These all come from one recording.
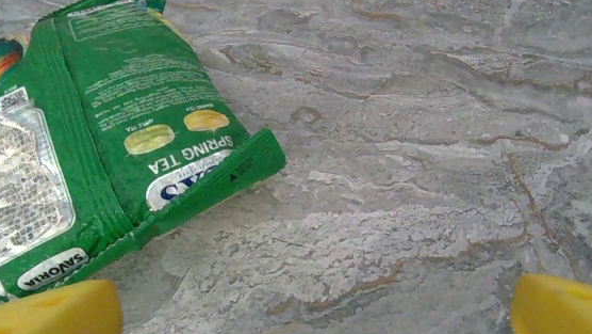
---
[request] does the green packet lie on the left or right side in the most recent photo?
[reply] left
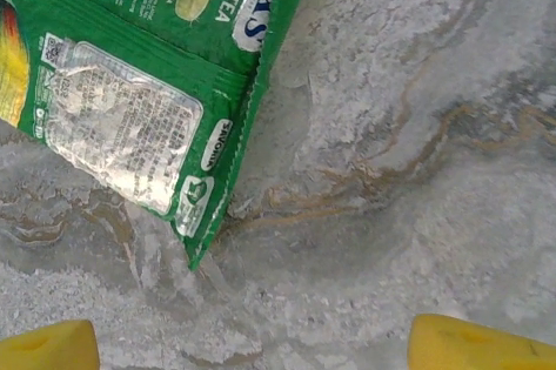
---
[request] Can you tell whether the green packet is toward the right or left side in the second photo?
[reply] left
